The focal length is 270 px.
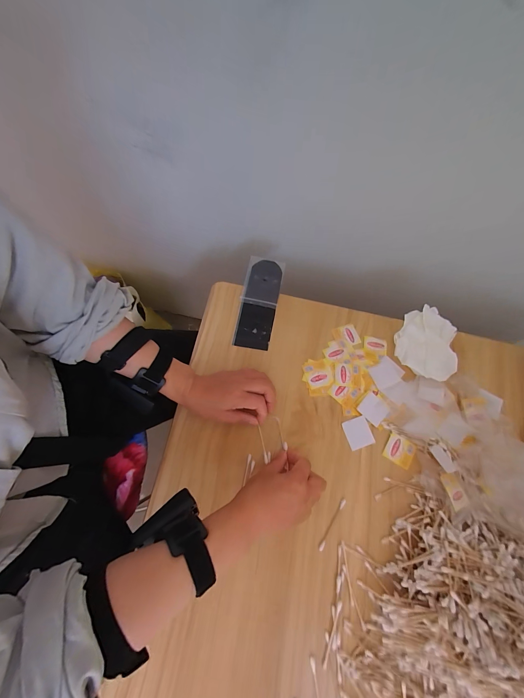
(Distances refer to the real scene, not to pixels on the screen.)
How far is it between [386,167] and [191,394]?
0.375 m

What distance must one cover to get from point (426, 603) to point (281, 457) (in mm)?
239

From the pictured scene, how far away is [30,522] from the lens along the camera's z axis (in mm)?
290

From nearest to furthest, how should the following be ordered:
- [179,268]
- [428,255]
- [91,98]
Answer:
[91,98]
[428,255]
[179,268]

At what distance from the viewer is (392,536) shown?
37.1 centimetres

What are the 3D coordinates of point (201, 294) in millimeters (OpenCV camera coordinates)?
(-184, -167, 815)

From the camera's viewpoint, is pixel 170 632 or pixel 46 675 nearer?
pixel 46 675

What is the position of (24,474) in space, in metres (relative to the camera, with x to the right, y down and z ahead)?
(-0.251, 0.132, 0.284)

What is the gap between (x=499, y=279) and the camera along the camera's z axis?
0.529m

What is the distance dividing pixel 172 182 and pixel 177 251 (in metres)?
0.214

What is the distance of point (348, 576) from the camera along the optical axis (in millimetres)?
352

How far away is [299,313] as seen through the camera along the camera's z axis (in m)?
0.467

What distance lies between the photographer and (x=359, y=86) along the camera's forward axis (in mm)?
197

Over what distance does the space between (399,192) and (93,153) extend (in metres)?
0.517

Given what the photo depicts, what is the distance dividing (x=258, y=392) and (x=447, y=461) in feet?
0.992

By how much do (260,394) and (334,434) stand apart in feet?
0.442

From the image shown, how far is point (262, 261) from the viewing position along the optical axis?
498mm

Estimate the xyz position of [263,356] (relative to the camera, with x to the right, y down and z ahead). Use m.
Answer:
(0.003, 0.012, 0.442)

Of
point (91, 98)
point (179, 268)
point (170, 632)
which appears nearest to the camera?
point (170, 632)

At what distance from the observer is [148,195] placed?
21.06 inches

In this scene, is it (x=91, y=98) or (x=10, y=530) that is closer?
(x=10, y=530)

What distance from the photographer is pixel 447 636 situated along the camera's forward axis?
305 millimetres

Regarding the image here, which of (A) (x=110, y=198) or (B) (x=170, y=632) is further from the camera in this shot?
(A) (x=110, y=198)
